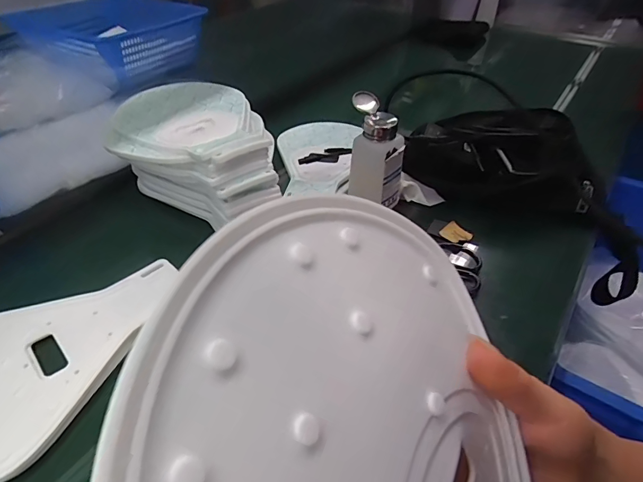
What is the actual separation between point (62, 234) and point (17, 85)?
35.0 cm

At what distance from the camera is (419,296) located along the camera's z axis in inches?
6.54

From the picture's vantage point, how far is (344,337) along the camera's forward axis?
129 mm

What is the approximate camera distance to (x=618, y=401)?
400 mm

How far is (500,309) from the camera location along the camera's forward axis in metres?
0.41

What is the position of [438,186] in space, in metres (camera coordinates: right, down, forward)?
(0.158, -0.074, 0.535)

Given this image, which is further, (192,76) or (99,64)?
(192,76)

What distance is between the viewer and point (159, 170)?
0.50 m

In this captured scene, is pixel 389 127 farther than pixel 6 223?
No

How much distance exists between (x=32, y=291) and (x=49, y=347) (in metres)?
0.26

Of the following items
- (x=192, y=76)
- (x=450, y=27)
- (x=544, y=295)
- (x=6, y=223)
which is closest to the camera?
(x=544, y=295)

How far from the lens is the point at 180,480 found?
8.0 cm

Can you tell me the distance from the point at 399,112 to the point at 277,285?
1592mm

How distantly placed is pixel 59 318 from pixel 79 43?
2.109ft

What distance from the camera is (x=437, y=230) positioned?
510 millimetres

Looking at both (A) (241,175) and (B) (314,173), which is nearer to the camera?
(A) (241,175)

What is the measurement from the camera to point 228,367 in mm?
97

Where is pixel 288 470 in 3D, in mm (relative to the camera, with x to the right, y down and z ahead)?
(-8, 57, 98)

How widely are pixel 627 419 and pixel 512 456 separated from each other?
0.32 metres

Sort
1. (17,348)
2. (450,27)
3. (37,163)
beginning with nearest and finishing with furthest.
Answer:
(17,348) < (37,163) < (450,27)

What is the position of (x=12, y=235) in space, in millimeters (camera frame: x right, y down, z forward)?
(-427, -8, 550)

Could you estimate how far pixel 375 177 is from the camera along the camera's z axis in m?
0.50
